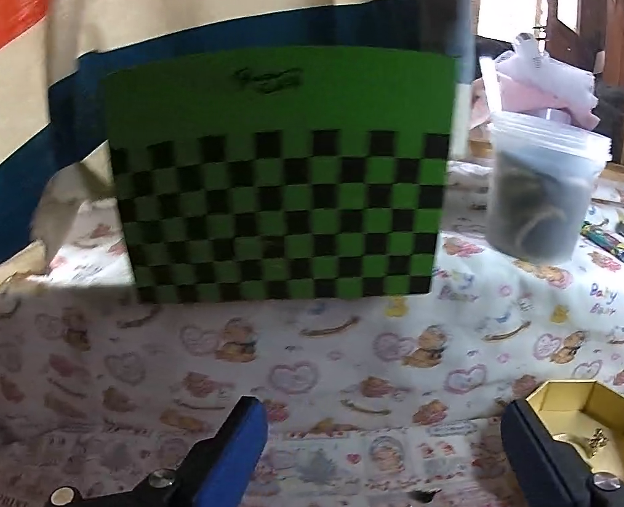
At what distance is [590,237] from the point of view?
28.6cm

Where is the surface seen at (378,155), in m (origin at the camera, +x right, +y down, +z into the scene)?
(0.030, -0.047, 0.173)

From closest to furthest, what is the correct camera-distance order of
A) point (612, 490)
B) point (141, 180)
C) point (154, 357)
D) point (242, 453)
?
point (612, 490), point (242, 453), point (141, 180), point (154, 357)

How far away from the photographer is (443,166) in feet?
0.574

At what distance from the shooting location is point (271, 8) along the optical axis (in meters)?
0.236

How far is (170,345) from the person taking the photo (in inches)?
9.68

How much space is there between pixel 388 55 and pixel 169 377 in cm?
25.0

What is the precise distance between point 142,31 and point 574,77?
17.72 inches

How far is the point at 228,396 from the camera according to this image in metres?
0.266

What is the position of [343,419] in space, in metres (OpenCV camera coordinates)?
(0.023, 0.132, 0.282)

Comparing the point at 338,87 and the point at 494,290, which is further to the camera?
the point at 494,290

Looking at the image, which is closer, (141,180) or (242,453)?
(242,453)

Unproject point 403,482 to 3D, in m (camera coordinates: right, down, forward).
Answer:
(0.062, 0.167, 0.233)

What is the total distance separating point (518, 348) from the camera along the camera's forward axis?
10.00 inches

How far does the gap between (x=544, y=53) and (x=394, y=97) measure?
1.138 ft

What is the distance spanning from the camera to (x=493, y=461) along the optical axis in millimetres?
240

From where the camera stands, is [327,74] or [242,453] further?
[327,74]

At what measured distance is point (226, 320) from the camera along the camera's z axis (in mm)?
238

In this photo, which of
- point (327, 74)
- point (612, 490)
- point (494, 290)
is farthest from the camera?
point (494, 290)

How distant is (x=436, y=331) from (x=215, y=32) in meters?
0.273

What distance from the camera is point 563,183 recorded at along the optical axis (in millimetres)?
214

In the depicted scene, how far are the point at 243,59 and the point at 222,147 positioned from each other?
42mm

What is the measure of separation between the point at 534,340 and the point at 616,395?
10.2cm
